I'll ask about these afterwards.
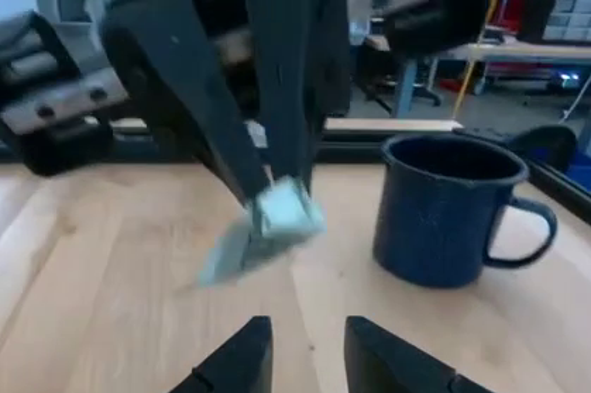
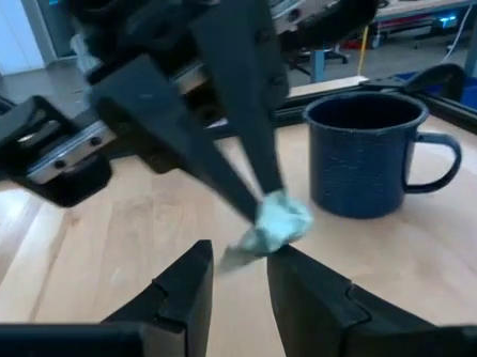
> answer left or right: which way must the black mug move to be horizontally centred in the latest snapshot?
left
